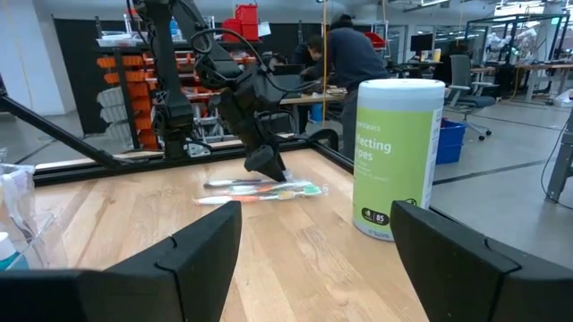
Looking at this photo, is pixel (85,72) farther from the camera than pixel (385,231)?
yep

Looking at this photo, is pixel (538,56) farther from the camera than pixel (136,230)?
yep

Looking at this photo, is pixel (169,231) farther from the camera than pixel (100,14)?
nope

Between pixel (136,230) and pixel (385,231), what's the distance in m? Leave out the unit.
0.38

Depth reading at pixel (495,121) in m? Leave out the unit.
4.54

